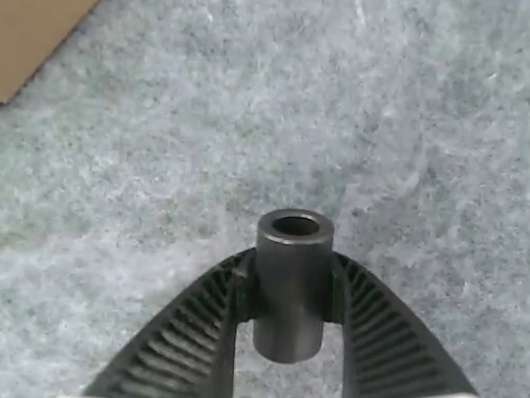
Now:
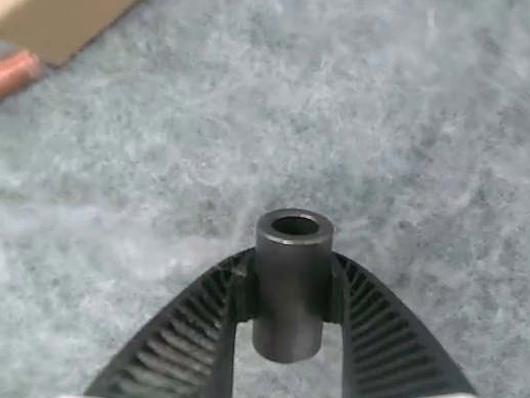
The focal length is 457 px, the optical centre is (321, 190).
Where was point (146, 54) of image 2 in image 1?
[87, 80]
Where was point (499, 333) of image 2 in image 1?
[469, 306]
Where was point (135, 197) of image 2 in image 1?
[96, 220]
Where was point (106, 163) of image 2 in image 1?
[63, 190]
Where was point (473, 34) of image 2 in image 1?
[402, 15]
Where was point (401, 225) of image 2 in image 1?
[354, 213]
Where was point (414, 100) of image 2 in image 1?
[353, 89]
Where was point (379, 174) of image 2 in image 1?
[328, 166]
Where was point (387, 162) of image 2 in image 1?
[334, 153]
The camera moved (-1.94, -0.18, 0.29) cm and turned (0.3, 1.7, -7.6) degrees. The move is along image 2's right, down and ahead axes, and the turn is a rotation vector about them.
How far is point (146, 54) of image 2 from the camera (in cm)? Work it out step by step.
In image 1: (87, 80)
Lens distortion: small
Corrected for the turn = (87, 80) rotated by (-0.3, -1.7, 7.6) degrees = (87, 50)
Parallax in x = 87 - 146 = -59 px
Pixels from centre = 87 - 321 = -234 px
Depth = (focal length * move right - pixels from centre * move ahead) / parallax = (457 * (-1.94) - (-234) * 0.29) / (-59) = (-886.58 - (-67.86)) / (-59) = -818.72 / (-59) = 13.9 cm
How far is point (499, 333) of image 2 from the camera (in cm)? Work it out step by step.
In image 1: (469, 306)
Lens distortion: small
Corrected for the turn = (469, 306) rotated by (-0.3, -1.7, 7.6) degrees = (438, 325)
Parallax in x = 438 - 499 = -61 px
Pixels from centre = 438 - 321 = 117 px
Depth = (focal length * move right - pixels from centre * move ahead) / parallax = (457 * (-1.94) - 117 * 0.29) / (-61) = (-886.58 - 33.93) / (-61) = -920.51 / (-61) = 15.1 cm
